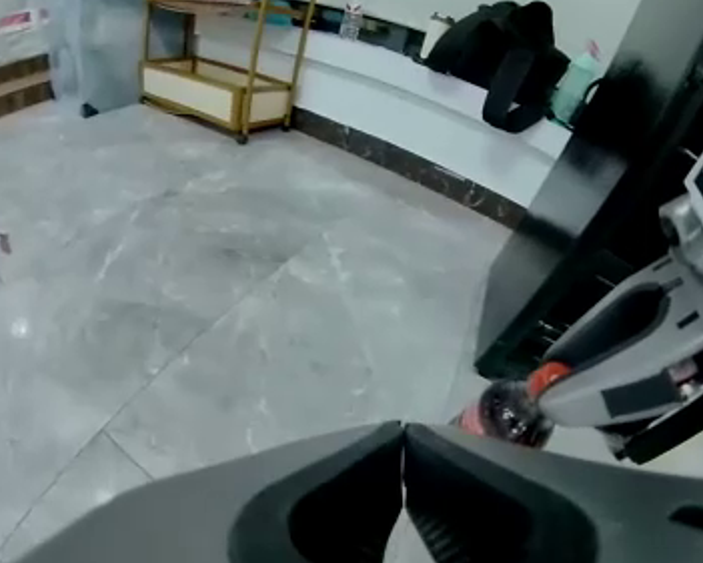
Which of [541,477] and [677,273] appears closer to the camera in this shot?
[541,477]

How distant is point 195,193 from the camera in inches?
30.27

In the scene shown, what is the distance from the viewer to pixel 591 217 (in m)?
0.30

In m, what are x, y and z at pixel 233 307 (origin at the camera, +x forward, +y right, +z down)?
(0.542, -0.214, 0.047)

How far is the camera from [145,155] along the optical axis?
0.87m

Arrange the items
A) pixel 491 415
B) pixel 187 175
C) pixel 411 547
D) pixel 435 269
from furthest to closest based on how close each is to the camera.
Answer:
1. pixel 187 175
2. pixel 435 269
3. pixel 411 547
4. pixel 491 415

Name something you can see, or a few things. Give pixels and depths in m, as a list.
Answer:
- bottle (517, 409): 0.178 m
- gold shelf cart (235, 21): 1.079 m

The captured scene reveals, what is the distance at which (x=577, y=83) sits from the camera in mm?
654

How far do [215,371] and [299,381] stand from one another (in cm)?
13.0

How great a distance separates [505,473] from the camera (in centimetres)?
6.2

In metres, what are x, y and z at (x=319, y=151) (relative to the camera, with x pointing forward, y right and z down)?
(1.132, -0.134, -0.505)

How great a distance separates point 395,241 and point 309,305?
0.33 meters

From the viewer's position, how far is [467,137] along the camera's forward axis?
35.88 inches

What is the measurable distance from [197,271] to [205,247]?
0.07m

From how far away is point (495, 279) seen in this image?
643 millimetres

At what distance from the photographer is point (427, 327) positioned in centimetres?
59.7

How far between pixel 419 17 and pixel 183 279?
1.22m

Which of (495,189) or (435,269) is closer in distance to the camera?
(435,269)
